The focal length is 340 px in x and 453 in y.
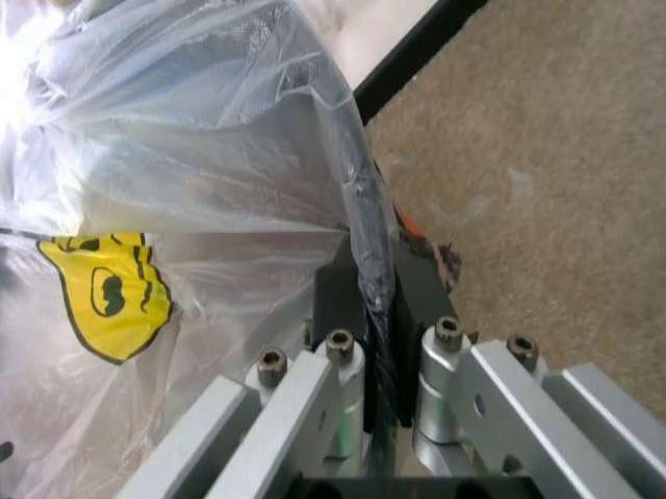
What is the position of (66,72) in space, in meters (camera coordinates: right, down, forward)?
(-0.120, -0.062, 0.153)

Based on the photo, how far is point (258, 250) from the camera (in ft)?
0.53

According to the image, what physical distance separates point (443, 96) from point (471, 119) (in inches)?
1.94

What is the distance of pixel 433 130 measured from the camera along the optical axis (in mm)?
443

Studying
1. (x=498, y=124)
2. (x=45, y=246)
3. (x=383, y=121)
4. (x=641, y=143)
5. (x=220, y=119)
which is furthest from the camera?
(x=383, y=121)

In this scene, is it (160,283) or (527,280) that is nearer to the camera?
(160,283)

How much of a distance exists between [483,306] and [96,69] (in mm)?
359

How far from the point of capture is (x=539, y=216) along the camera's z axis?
35.0 cm

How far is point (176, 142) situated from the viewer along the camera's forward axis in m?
0.15

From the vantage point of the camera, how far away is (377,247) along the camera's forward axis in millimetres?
104

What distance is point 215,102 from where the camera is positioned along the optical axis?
0.460 feet

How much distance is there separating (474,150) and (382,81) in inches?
5.79

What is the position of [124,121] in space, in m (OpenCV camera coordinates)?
(-0.092, -0.044, 0.152)

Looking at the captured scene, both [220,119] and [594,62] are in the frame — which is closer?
[220,119]

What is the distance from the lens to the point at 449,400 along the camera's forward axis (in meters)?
0.09

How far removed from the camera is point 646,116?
315 millimetres

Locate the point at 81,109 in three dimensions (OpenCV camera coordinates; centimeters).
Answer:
(-11.4, -4.9, 15.4)

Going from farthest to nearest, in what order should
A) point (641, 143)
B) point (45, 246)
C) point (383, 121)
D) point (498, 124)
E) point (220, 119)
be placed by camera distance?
point (383, 121)
point (498, 124)
point (641, 143)
point (45, 246)
point (220, 119)

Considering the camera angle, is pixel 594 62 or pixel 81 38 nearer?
pixel 81 38

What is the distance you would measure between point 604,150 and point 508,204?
3.60 inches

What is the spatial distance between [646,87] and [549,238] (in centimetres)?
13.5

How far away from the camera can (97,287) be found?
0.17 metres

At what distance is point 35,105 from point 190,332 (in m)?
0.11
